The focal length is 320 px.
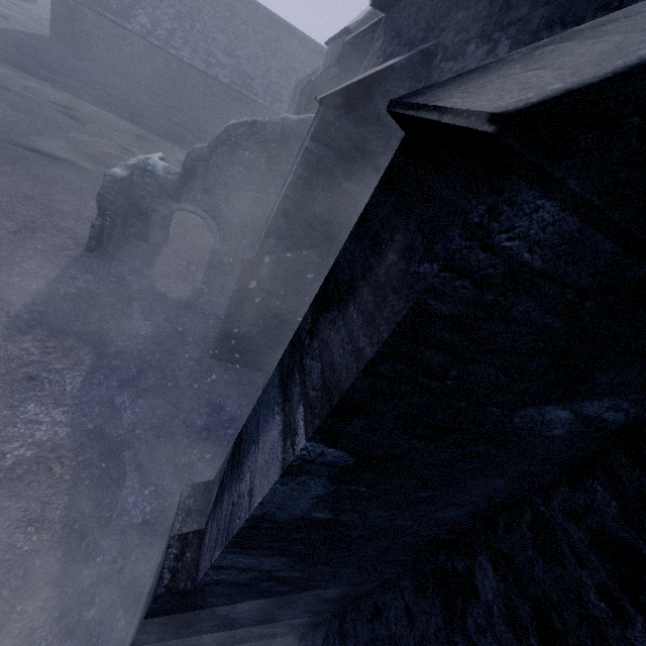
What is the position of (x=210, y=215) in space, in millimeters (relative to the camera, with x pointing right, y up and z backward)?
(-2836, 2709, -8141)

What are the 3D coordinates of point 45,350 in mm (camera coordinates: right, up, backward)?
(-4272, -428, -4980)

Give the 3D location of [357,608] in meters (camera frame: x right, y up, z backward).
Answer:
(0.23, -1.87, -2.12)

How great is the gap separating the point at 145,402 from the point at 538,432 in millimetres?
5381

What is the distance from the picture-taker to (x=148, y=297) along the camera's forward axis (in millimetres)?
6949

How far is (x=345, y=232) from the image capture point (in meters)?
4.80

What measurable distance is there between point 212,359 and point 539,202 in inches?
253

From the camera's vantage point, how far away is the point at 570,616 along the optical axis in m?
1.15

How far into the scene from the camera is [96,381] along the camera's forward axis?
4977mm

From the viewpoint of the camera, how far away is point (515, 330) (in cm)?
81

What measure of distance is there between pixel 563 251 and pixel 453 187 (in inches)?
10.7

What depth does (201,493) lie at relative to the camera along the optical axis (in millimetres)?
2188

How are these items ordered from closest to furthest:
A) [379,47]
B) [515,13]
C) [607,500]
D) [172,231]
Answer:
[607,500] < [515,13] < [379,47] < [172,231]

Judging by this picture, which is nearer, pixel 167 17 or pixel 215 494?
pixel 215 494

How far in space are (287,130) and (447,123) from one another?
7667mm

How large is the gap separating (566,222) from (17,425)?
18.7 ft

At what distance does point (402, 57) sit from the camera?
4.07 m

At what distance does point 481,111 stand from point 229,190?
8209 millimetres

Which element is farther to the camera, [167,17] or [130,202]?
[167,17]

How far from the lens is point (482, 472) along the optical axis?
126cm

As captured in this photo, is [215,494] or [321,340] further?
[215,494]

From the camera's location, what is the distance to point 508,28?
2.66 m

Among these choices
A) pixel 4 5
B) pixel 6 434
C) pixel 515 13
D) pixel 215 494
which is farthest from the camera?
pixel 4 5
